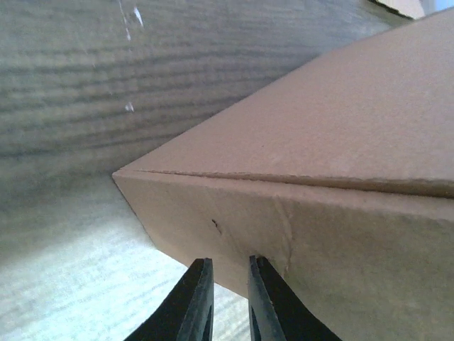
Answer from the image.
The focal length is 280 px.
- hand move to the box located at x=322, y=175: 0.8 in right, 1.8 in up, 0.6 in back
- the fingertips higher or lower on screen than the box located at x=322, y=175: lower
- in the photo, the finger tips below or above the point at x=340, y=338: above
